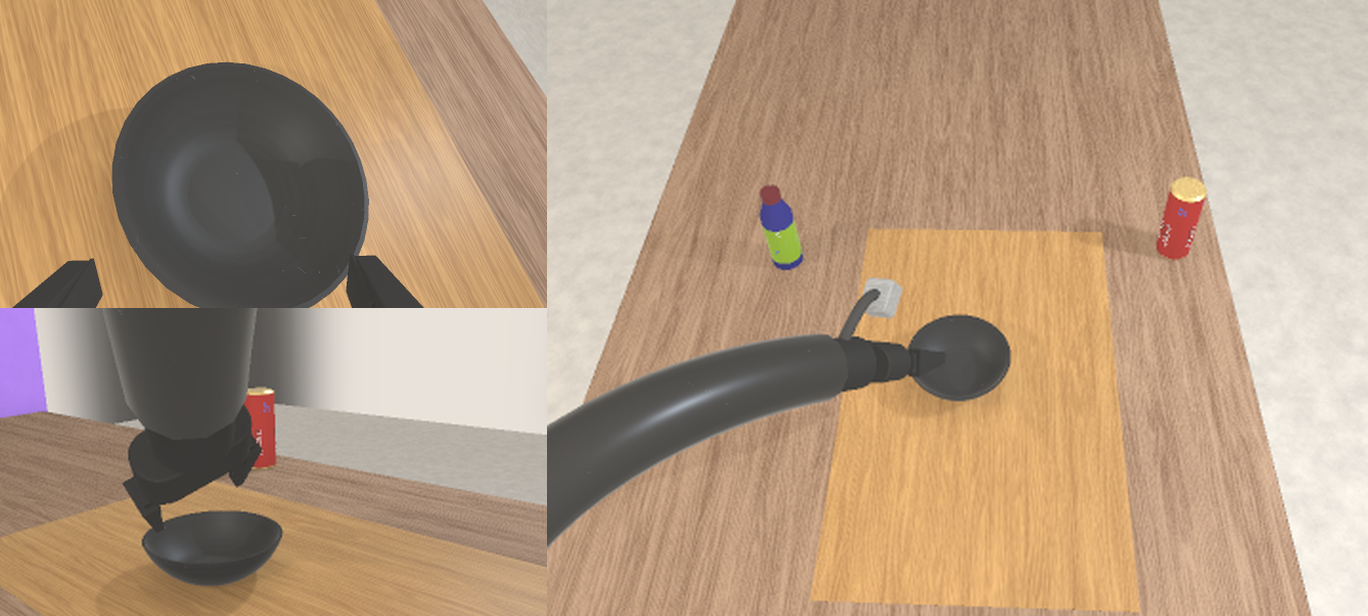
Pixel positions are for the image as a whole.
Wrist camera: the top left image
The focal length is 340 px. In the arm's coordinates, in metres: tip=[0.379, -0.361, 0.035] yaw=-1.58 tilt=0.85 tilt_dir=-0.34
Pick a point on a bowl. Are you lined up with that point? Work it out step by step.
Bowl: at (239, 190)
Spot straight below the gripper: (186, 286)
Gap right in the image ≈ 0.036 m
Gap up in the image ≈ 0.060 m
Image right, in the arm's axes = (cos(yaw), sin(yaw)) = (cos(-1.58), sin(-1.58)) = (-0.009, -1.000)
Image up, in the arm's axes = (-sin(yaw), cos(yaw)) = (1.000, -0.009)
Move = gap right × image right + gap up × image up = 0.036 × (-0.009, -1.000) + 0.060 × (1.000, -0.009) = (0.060, -0.037) m
Target = tip + move = (0.379, -0.361) + (0.060, -0.037) = (0.439, -0.398) m
Distance to move = √(0.060² + (-0.037)²) = 0.070 m
Lined up (within 0.02 m)? 0.070 ≥ 0.02, so no
